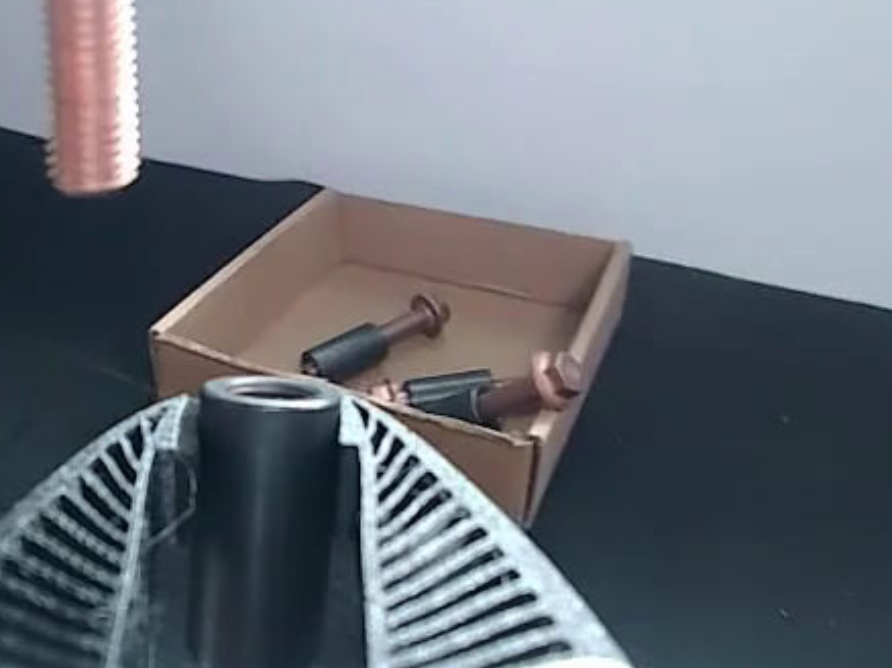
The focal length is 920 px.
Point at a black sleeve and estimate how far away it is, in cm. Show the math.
Location: (271, 520)
Edges: (189, 522), (335, 534)
Apparent span = √((335 - 189)² + (534 - 522)²) = 146 px
Real span ≈ 2.0 cm
Depth = focal length × real span / apparent span = 920 × 2.0 / 146 = 12.6 cm
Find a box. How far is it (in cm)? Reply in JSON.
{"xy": [581, 355], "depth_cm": 32.6}
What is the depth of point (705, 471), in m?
0.330
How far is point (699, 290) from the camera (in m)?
0.442
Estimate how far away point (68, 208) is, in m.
0.528
